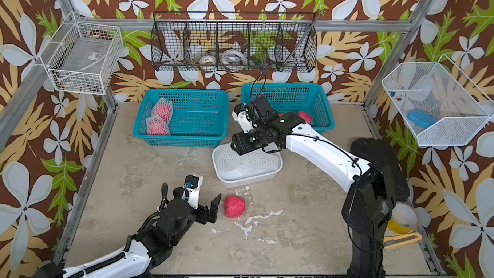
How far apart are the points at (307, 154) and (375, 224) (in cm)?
18.4
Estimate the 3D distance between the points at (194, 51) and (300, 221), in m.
0.726
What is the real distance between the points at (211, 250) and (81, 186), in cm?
56.4
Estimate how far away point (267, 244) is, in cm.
84.7
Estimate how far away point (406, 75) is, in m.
1.018
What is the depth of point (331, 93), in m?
1.232
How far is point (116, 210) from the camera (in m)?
0.915
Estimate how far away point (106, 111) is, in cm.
123.7
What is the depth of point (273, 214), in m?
0.904
